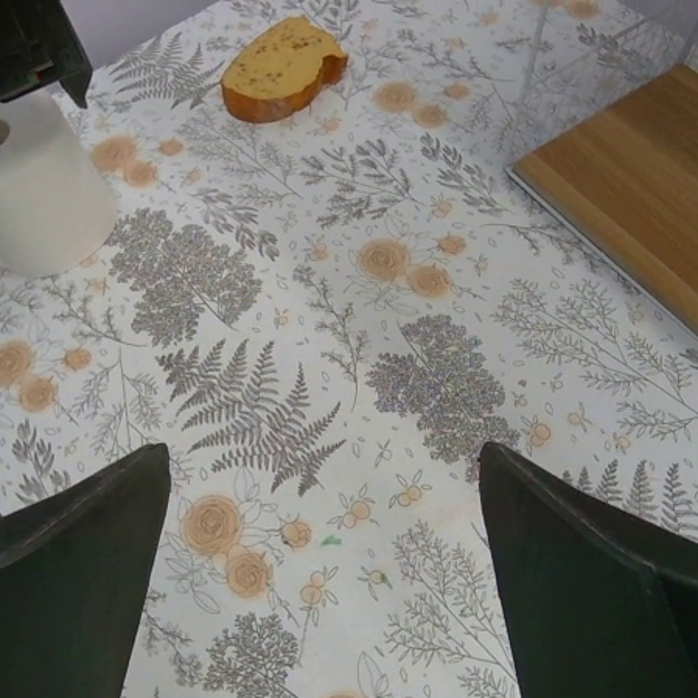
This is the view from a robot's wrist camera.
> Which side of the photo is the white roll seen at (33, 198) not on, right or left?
Right.
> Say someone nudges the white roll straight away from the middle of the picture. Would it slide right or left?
Left.
